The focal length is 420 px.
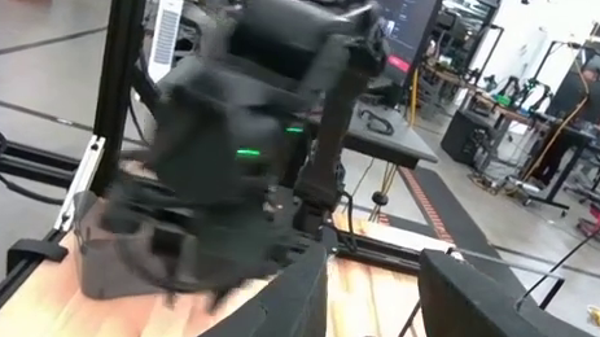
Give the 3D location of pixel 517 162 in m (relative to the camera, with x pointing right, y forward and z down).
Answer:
(2.216, 4.077, -0.061)

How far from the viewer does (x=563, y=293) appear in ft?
8.530

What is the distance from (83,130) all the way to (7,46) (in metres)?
1.468

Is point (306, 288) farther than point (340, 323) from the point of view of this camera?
No

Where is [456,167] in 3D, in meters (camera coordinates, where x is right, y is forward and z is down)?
(1.700, 4.406, -0.007)

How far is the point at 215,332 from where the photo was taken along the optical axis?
0.204 ft

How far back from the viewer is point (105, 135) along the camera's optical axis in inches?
27.05

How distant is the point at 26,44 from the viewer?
3.701m

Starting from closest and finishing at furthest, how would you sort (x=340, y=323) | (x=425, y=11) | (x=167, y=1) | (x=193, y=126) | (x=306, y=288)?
1. (x=306, y=288)
2. (x=193, y=126)
3. (x=340, y=323)
4. (x=425, y=11)
5. (x=167, y=1)

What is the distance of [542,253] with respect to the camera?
3.062 meters

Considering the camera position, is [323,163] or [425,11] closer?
[323,163]

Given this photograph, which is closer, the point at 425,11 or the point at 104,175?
the point at 104,175

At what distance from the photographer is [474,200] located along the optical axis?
365.0 cm

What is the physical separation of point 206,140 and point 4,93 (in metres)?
3.151

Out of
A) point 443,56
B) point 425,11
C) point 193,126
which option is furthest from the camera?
point 443,56

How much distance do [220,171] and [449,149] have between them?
186.36 inches

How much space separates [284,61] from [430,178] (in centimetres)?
373.8

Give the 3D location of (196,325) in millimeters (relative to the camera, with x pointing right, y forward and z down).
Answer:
(-132, 544, 203)

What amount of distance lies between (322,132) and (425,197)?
2885mm

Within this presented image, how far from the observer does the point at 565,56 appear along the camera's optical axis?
14.637 ft

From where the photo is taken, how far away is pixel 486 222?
326.0 cm

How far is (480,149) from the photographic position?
14.394 ft

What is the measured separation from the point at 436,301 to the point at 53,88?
3527mm
